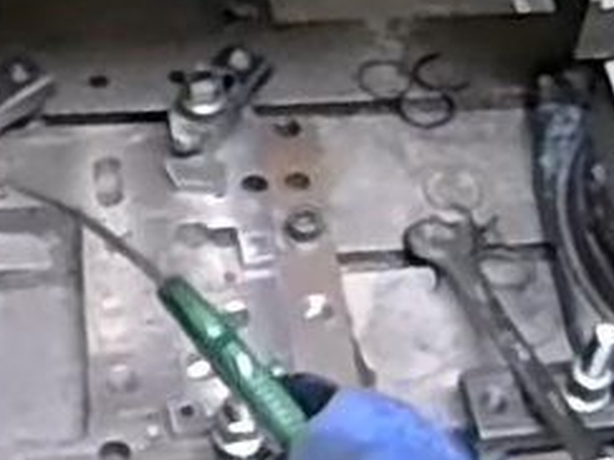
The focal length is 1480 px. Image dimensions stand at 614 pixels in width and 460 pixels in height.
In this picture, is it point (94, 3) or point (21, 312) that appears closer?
point (21, 312)

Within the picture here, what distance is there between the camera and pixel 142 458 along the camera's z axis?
86.7 centimetres

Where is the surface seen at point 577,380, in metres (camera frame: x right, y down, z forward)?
(0.161, 0.090, 0.893)

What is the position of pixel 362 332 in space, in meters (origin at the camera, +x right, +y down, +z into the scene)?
(0.036, 0.067, 0.968)

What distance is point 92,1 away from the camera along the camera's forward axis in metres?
1.541

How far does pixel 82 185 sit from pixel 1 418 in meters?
0.180

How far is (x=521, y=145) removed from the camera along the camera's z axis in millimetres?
1072

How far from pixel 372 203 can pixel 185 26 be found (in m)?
0.525

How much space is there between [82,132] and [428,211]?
0.245m

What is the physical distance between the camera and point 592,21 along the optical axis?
911 millimetres

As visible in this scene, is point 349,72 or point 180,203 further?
point 349,72

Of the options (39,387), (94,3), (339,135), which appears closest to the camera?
(39,387)

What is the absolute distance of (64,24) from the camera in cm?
154.5

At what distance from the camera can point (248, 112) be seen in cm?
104.9

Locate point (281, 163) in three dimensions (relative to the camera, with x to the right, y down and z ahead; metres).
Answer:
(-0.018, -0.046, 1.022)

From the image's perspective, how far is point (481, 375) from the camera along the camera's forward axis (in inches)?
35.49

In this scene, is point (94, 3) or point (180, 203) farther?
point (94, 3)

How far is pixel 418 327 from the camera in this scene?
0.972 metres

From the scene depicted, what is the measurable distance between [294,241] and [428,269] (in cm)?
9.3

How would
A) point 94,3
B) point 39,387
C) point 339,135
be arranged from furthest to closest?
1. point 94,3
2. point 339,135
3. point 39,387

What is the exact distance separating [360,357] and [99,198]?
20.7 cm

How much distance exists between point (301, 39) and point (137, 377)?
31.5 cm

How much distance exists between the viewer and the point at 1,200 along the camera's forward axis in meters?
0.988
